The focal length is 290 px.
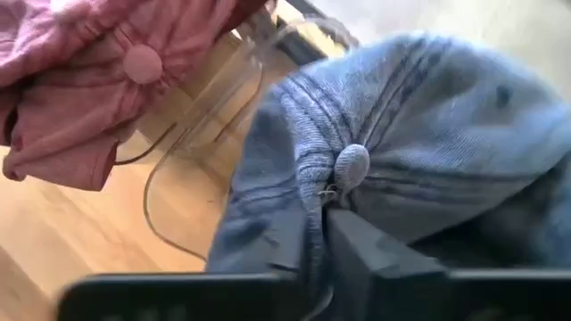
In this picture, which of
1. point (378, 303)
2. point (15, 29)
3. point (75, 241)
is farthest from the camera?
point (75, 241)

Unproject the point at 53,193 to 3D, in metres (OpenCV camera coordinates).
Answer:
(-0.235, 0.032, 0.283)

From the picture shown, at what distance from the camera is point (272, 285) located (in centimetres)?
3.4

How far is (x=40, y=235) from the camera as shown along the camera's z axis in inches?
10.92

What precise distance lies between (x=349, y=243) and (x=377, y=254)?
1.0 centimetres

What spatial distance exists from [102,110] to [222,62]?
170 mm

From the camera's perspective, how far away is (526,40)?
0.922 feet

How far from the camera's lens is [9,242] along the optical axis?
278 mm

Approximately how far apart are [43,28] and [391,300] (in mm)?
175

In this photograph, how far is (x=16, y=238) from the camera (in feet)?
0.911

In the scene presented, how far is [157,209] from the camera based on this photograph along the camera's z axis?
0.277m

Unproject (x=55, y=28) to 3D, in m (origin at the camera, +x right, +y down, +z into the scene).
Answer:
(-0.106, -0.060, 0.129)

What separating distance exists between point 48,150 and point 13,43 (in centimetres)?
5.1

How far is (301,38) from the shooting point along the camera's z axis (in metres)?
0.277

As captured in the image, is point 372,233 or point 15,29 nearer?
point 372,233

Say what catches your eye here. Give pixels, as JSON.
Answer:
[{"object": "top button", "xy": [351, 165]}]

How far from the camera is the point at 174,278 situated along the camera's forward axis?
0.035m

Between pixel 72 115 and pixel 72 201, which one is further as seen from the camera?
pixel 72 201
